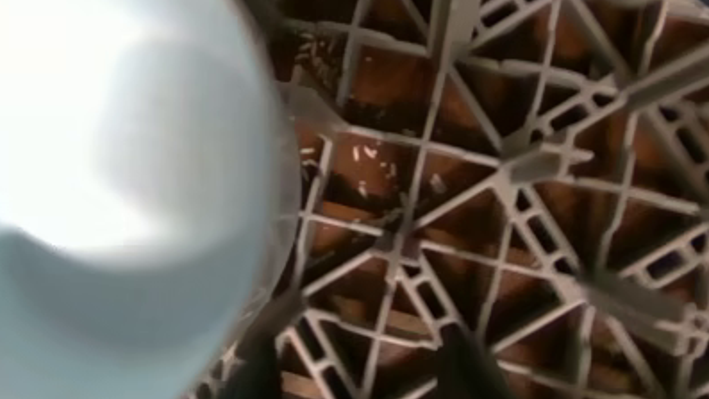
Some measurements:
(1) At what distance from the camera does pixel column 481, row 394 appear?
Solution: 7.1 cm or so.
(2) Seen from the camera, which is farther off, pixel column 675, row 74 or pixel column 536, row 242?
Solution: Pixel column 536, row 242 is more distant.
(3) How far from pixel column 427, row 274 is pixel column 481, row 394?
Solution: The distance is about 15.8 cm.
(4) In this picture, how far from the camera is pixel column 561, row 362?
Solution: Somewhere near 22.8 cm.
(5) Pixel column 675, row 74 and pixel column 497, row 167: distance?
Solution: Close to 7.0 cm.
(6) what is distance of pixel column 397, row 203 to the camera
Solution: Roughly 23.8 cm from the viewpoint.
(7) What's the as-the-crow-flies distance from pixel column 397, row 203 to pixel column 536, row 242?
Solution: Best guess: 5.6 cm.
